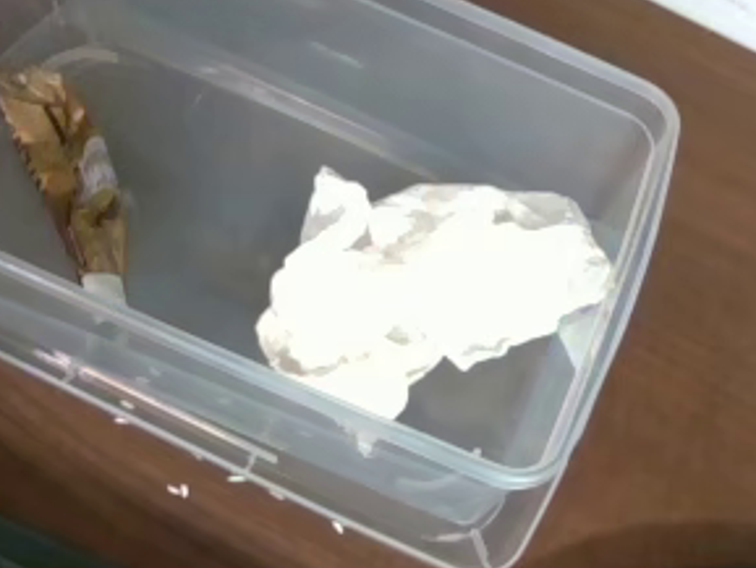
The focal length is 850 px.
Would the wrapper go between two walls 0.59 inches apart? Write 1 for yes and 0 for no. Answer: 0
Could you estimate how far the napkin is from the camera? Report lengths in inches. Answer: 13.8 inches
